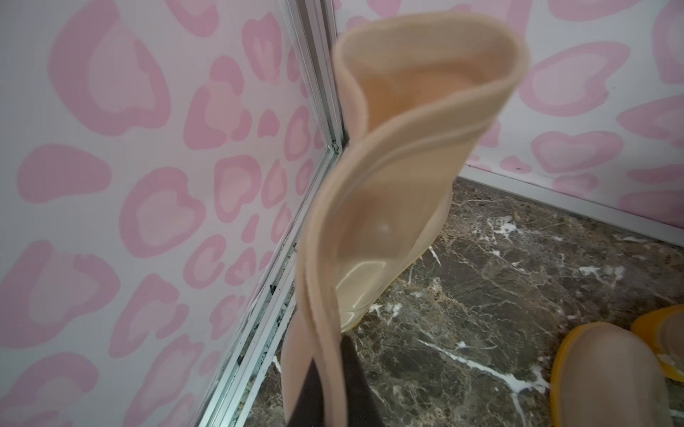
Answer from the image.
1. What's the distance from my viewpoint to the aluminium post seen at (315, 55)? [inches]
10.7in from the camera.
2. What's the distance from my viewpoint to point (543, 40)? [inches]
7.7in from the camera.
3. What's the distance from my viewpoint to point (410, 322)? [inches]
11.3in from the camera.
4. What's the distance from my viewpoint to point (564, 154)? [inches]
10.8in from the camera.
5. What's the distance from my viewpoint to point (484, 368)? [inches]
10.3in from the camera.
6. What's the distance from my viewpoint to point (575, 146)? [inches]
10.2in from the camera.
